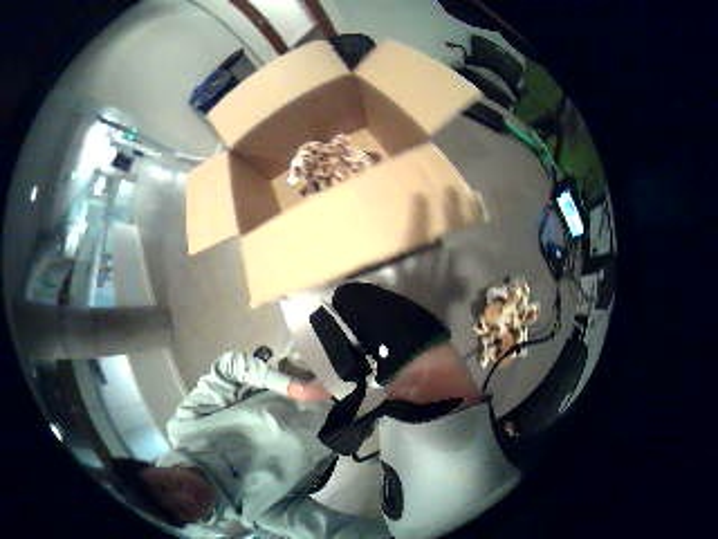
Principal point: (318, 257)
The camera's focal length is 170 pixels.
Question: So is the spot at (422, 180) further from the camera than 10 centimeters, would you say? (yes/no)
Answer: yes

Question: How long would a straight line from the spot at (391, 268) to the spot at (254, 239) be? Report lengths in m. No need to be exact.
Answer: Straight line: 0.23 meters.

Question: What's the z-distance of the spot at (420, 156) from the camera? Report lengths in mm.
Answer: Maybe 144 millimeters.

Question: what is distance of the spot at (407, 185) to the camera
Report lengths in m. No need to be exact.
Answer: Approximately 0.15 meters.

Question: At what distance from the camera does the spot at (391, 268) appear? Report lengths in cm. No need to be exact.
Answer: 30 centimeters from the camera.

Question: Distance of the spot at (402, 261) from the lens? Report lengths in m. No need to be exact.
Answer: Roughly 0.29 meters from the viewpoint.

